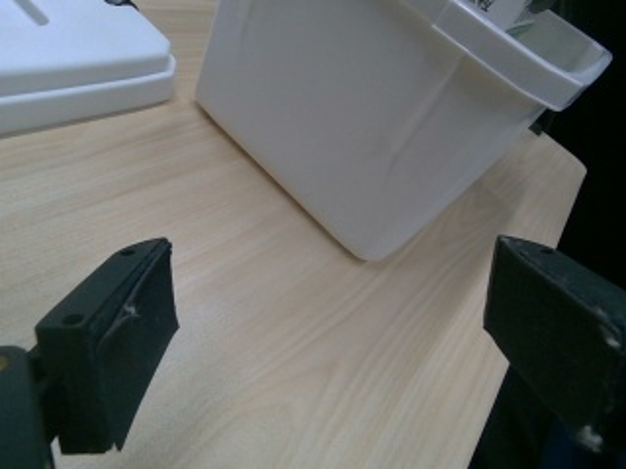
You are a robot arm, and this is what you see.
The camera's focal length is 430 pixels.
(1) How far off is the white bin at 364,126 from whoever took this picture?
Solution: The camera is 213 millimetres from the white bin at 364,126.
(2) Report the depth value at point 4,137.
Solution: It's 195 millimetres away.
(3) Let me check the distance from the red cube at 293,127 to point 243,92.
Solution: I'd need a view that shows the red cube, and this one doesn't.
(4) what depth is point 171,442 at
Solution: Roughly 148 millimetres.
